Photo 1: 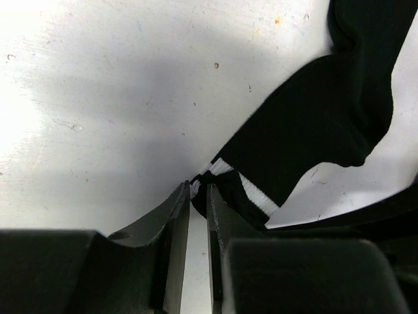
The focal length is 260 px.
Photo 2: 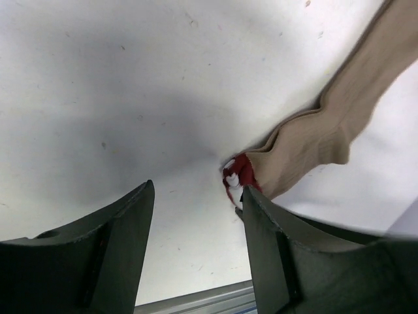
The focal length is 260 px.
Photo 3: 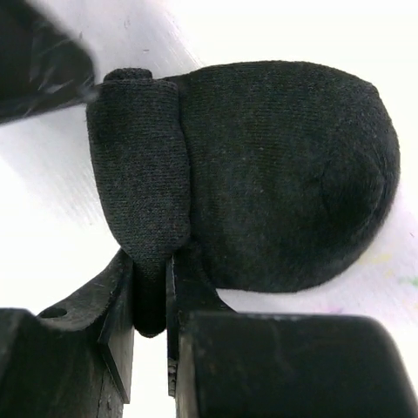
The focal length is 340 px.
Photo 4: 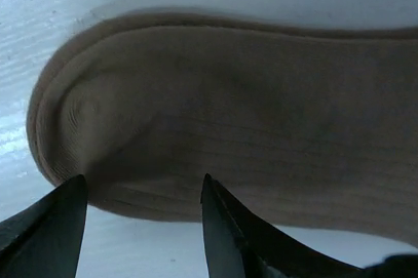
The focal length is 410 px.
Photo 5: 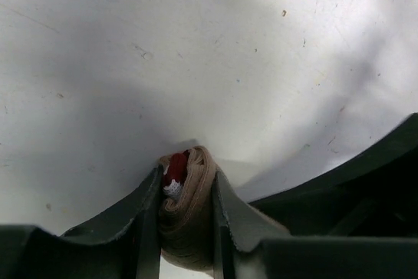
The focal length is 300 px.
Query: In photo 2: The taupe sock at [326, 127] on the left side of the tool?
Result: no
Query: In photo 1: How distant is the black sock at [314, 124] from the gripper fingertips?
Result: My estimate: 3.6 in.
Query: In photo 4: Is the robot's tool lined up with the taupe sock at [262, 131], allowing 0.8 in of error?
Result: no
